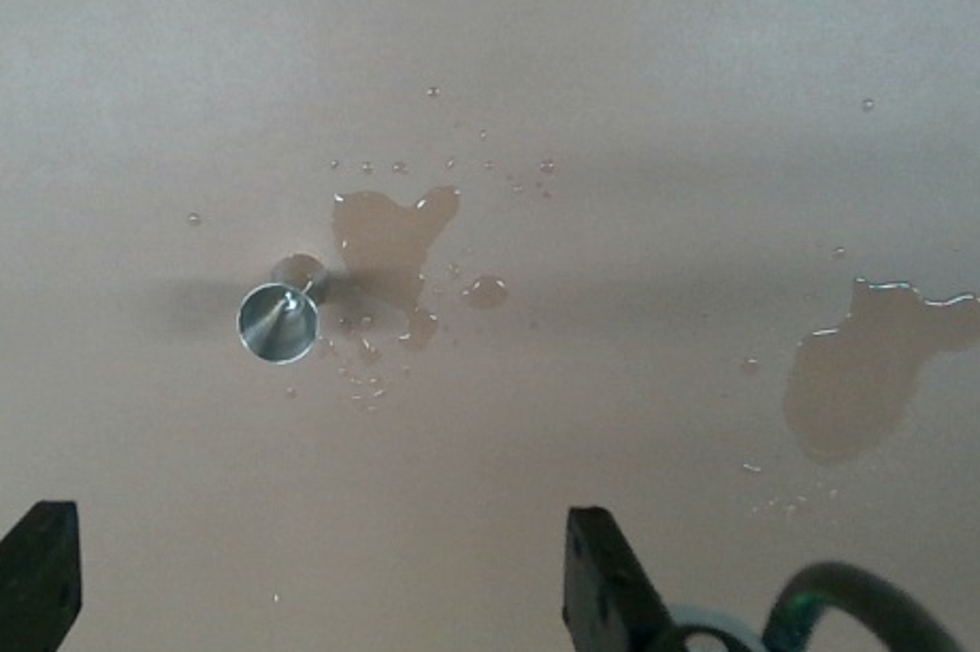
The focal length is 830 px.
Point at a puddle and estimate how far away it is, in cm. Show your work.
Position in the image: (853, 378)
Edges: (797, 435), (928, 301)
Size in pixels = √((928 - 797)² + (435 - 301)²) = 187 px
Real size ≈ 13.4 cm
Distance from the camera = focal length × real size / size in pixels = 830 × 13.4 / 187 = 59.5 cm
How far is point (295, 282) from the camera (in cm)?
60.0
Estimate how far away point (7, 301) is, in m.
0.61
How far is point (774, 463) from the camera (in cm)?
61.3
